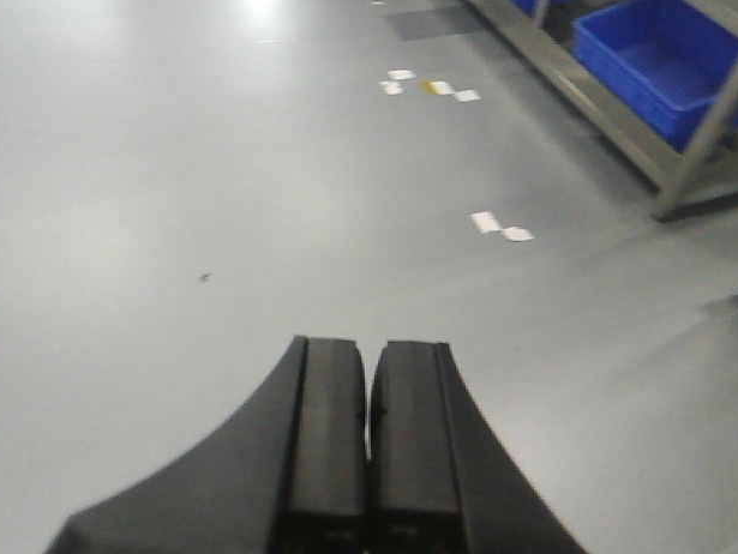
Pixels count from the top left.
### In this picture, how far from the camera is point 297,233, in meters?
1.434 m

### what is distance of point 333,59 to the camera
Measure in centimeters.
195.0 cm

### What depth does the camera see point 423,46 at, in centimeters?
206.7 cm

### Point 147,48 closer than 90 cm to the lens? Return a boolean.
False

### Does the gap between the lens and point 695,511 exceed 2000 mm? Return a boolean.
False

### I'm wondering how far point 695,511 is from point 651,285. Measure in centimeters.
52.0 cm

